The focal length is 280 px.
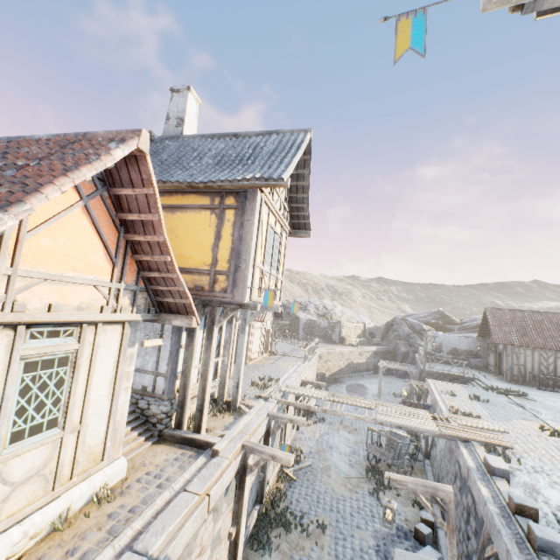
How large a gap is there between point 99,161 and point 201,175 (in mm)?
4526

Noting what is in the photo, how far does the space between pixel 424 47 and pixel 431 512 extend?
8.99 meters

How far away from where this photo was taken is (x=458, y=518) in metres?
8.37

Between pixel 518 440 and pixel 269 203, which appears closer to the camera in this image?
pixel 269 203

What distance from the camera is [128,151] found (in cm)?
410

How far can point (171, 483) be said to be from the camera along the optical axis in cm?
590

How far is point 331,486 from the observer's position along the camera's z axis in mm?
11820

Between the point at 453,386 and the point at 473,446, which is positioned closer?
the point at 473,446

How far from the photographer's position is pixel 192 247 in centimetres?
771

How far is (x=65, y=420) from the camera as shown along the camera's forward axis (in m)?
4.71

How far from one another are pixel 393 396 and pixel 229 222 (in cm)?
2614

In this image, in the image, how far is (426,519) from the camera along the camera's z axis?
982 centimetres

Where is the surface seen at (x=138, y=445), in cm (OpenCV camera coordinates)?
(-358, 421, 710)

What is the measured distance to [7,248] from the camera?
140 inches

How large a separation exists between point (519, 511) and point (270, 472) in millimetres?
8443

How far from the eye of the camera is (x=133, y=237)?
17.5ft

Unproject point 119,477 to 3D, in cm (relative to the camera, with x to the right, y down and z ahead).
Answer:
(-333, 409, 581)

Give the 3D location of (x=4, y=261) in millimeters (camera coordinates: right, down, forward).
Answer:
(-3467, -237, 3527)

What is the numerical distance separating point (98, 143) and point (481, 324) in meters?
32.7

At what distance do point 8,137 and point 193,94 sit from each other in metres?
8.29

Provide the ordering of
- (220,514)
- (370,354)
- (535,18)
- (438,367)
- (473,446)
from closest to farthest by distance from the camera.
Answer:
(535,18) → (220,514) → (473,446) → (438,367) → (370,354)

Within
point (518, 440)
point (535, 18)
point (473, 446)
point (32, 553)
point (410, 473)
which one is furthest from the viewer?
point (410, 473)

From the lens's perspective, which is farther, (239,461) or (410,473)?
(410,473)
